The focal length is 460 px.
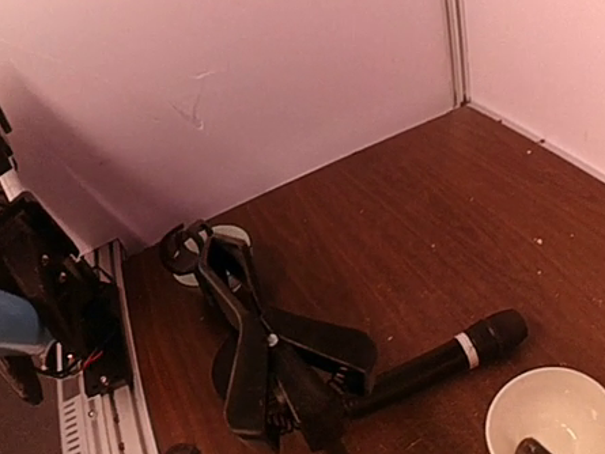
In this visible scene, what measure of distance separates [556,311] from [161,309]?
1.674 feet

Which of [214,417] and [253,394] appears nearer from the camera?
[253,394]

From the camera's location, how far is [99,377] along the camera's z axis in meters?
0.53

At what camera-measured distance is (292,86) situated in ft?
2.49

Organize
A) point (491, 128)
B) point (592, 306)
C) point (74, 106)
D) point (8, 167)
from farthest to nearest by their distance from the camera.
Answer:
point (491, 128), point (74, 106), point (592, 306), point (8, 167)

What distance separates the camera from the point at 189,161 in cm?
75.9

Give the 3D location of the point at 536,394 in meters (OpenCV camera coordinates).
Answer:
(0.205, 0.151, 0.354)

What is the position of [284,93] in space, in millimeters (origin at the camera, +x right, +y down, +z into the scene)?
(-32, -227, 762)

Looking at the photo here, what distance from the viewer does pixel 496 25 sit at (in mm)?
706

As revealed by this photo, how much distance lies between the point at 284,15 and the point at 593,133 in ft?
1.73

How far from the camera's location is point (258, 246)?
2.208ft

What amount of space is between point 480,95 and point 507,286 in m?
0.49

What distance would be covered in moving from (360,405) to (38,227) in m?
0.32

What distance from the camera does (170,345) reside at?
1.858ft

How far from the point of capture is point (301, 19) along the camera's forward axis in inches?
27.68

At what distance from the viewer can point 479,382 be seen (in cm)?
42.5

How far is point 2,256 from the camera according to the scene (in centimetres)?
22.6

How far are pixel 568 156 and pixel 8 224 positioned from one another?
2.453ft

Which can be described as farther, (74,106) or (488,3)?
(488,3)

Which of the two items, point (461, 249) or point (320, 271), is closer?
point (461, 249)

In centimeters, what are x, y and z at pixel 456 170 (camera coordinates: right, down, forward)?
(24.2, -8.9, 69.7)

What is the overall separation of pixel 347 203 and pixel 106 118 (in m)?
0.40

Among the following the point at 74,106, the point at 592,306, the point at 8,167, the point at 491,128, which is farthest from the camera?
the point at 491,128
